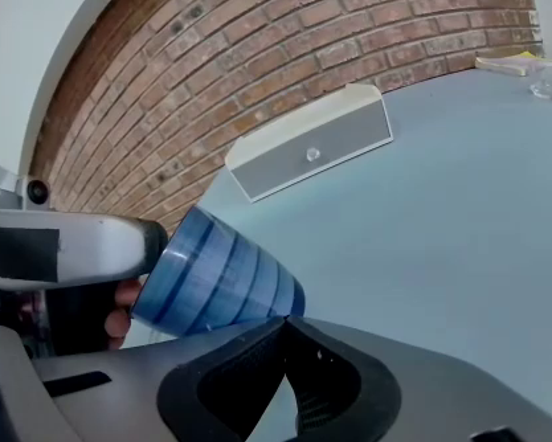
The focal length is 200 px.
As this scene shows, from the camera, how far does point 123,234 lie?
0.064 m

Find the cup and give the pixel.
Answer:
(217,270)

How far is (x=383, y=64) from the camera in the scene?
0.405m

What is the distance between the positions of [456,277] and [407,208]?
0.079 meters

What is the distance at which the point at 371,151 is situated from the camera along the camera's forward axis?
10.34 inches

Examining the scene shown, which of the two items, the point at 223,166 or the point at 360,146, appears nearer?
the point at 360,146

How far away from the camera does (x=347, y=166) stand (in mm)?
265

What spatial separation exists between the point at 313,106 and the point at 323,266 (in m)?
0.285

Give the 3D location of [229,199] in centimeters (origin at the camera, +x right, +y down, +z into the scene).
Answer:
(-9.4, -4.4, 39.7)

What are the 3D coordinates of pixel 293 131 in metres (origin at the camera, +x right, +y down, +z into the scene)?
(0.023, -0.123, 0.259)

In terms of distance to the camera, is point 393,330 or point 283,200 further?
point 283,200

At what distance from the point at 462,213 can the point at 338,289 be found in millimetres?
122

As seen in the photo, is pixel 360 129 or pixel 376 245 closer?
pixel 376 245

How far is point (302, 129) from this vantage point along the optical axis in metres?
0.253

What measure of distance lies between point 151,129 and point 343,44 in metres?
0.646

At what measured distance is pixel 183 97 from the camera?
52.5 cm

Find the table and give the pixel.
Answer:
(490, 226)

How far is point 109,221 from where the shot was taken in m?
0.062

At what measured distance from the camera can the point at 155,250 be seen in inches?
2.98
